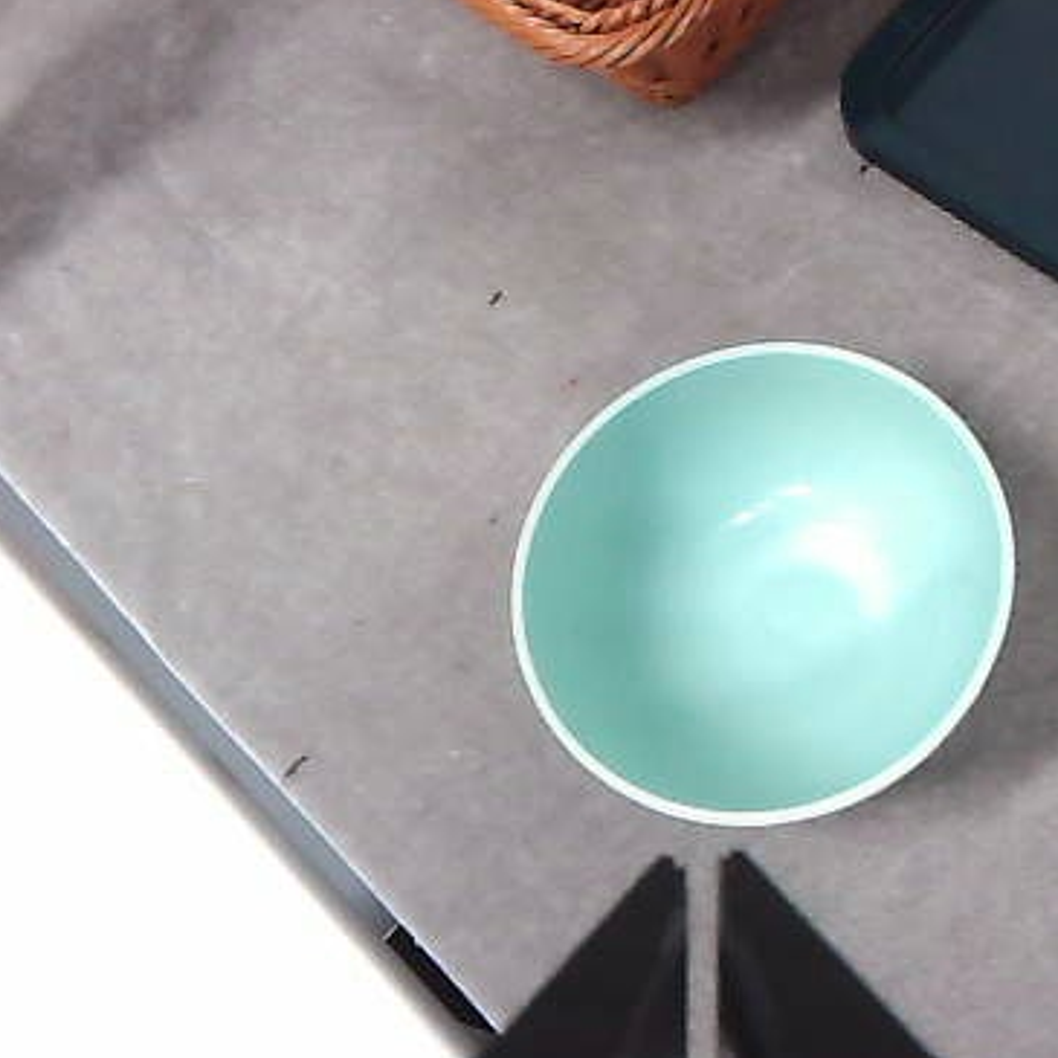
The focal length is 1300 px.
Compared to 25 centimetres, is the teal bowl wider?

Nope

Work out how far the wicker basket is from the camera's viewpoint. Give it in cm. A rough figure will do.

Approx. 36 centimetres

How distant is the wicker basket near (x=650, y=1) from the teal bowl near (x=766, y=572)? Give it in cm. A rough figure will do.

Approx. 16 centimetres

